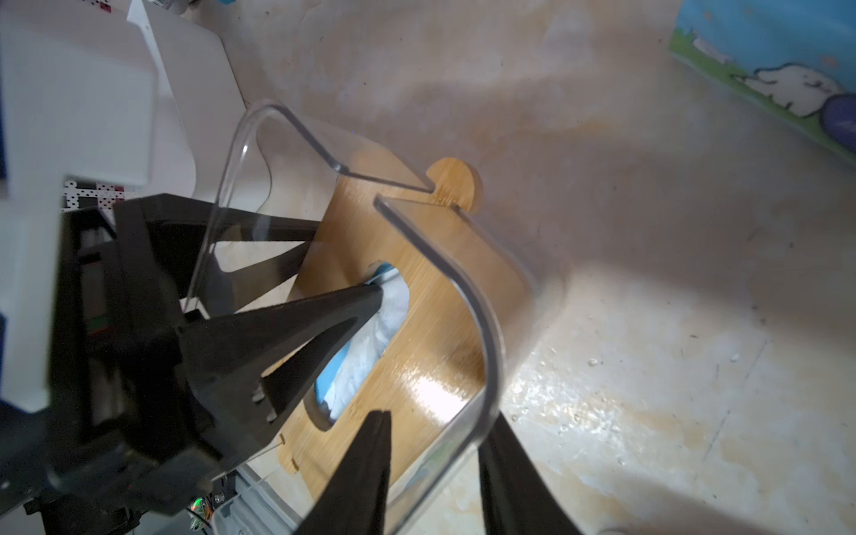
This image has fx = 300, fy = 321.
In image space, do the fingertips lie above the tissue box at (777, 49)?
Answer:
No.
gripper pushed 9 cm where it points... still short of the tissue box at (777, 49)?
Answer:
No
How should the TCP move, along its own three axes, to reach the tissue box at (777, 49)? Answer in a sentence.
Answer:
In the end effector's own frame, reaching the tissue box at (777, 49) takes a move of 9.4 cm right, 10.0 cm up and 3.6 cm forward.
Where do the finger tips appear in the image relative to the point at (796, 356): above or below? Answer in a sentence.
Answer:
The finger tips appear below the point at (796, 356) in the image.
